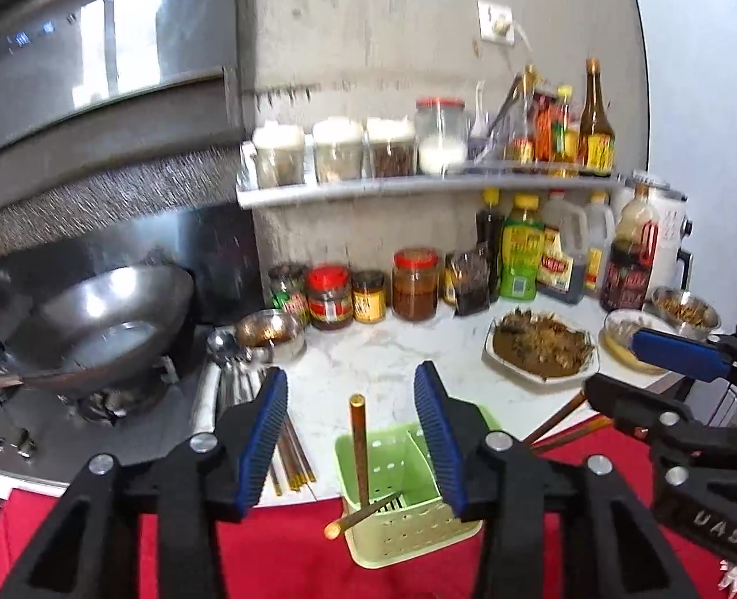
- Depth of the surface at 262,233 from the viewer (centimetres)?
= 65
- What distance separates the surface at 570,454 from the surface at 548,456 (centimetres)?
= 3
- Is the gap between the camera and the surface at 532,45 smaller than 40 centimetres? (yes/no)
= No
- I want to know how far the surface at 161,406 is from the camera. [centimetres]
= 47
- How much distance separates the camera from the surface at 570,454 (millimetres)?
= 379
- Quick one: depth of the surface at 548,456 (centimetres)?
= 38
